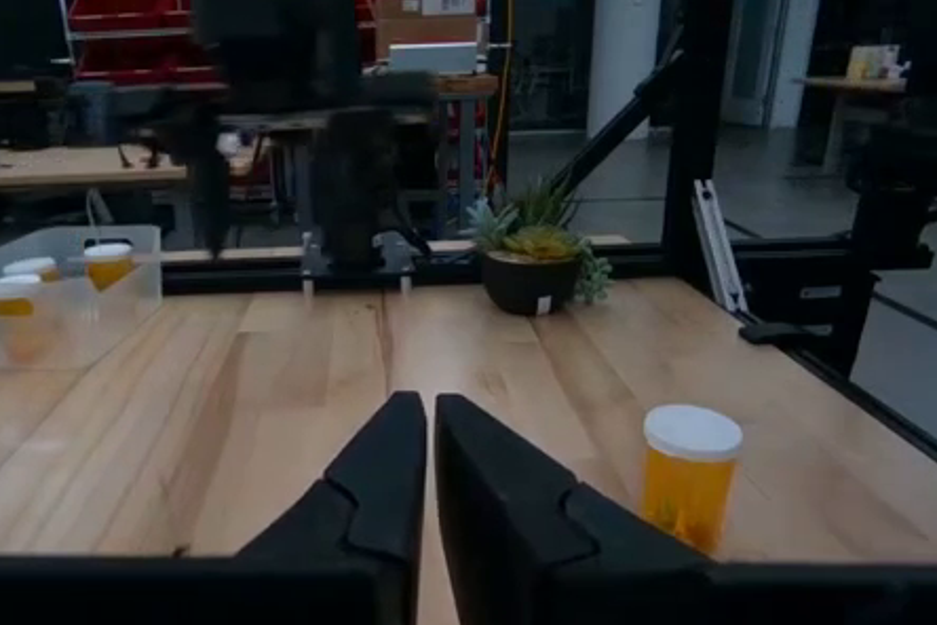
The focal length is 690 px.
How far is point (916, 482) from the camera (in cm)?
39.6
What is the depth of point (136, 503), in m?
0.407
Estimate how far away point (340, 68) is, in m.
0.374
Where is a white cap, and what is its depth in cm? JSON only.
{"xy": [693, 433], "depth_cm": 33.7}
